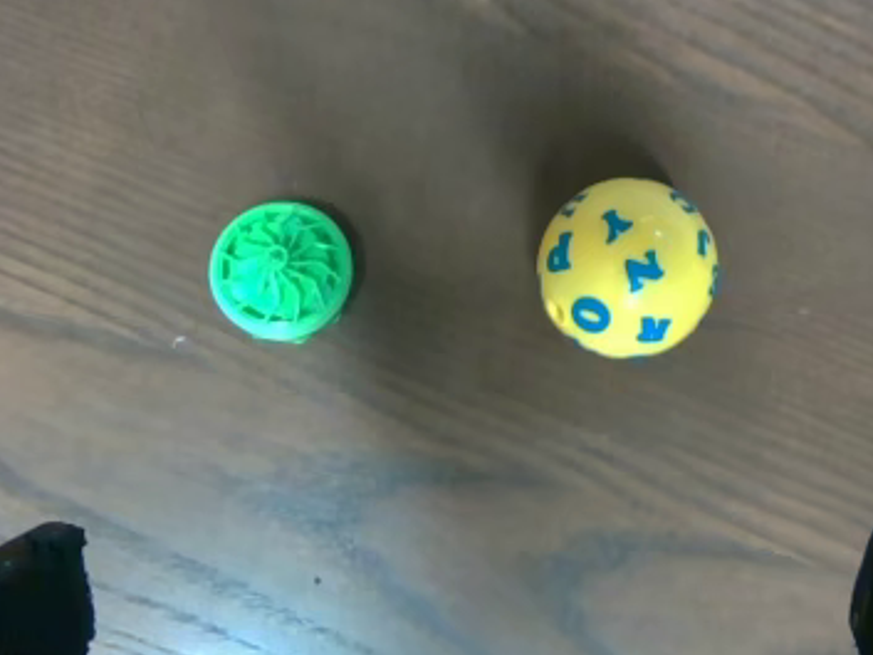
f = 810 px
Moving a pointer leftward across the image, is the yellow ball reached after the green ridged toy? no
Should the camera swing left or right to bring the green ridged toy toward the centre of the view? left
